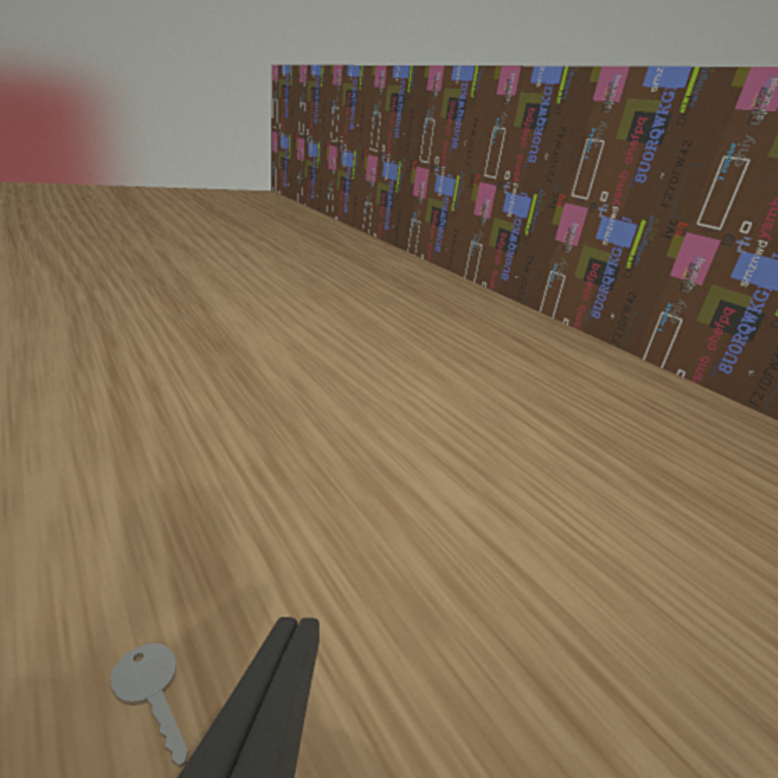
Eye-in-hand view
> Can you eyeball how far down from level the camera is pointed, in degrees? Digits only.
28
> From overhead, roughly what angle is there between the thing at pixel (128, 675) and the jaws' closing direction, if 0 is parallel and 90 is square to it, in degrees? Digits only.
57
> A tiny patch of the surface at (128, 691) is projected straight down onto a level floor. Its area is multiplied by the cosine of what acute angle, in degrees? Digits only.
1
